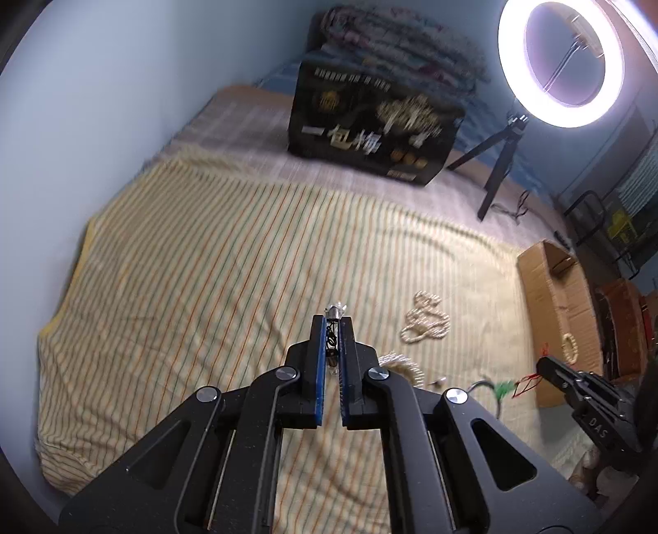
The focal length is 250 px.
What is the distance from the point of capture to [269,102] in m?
0.429

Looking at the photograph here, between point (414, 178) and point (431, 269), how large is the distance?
0.160 metres

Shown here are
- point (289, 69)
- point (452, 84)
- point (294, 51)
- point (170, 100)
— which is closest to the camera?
point (170, 100)

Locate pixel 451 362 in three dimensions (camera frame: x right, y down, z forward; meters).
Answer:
(0.134, 0.114, 0.240)

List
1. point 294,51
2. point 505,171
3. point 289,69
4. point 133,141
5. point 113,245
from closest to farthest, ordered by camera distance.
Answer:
point 113,245
point 133,141
point 505,171
point 289,69
point 294,51

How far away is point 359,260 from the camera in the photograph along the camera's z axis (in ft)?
0.924

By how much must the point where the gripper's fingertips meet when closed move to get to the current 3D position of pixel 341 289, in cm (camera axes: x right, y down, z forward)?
(1.2, -0.4, 12.7)

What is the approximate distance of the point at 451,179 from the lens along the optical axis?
429mm

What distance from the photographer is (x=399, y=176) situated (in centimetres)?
37.1

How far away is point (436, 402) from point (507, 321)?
0.308 metres

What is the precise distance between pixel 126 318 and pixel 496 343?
1.403 ft

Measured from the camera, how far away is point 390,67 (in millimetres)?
813

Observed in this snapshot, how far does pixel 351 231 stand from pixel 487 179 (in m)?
0.410

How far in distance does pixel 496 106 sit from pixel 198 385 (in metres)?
1.853

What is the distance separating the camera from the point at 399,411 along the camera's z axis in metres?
0.061

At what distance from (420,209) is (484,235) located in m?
0.123

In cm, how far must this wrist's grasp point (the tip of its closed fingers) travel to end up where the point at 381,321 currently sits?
13.4

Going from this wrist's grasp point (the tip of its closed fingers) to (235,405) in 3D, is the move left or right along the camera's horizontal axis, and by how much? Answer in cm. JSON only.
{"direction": "left", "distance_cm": 3.0}

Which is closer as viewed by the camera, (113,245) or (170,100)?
(113,245)

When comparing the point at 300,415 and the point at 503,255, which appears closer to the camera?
the point at 300,415

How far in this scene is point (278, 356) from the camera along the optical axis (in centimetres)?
21.0

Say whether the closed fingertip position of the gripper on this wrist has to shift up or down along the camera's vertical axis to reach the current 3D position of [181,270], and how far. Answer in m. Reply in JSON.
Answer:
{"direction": "up", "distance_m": 0.024}

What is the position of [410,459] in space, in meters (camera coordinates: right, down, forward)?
(0.019, 0.048, 0.044)

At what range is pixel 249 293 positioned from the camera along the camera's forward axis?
0.761 ft

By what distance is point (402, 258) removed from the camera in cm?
29.7

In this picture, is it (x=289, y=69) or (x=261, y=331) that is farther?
(x=289, y=69)

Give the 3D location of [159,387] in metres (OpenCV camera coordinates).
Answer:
(-0.151, 0.113, 0.166)
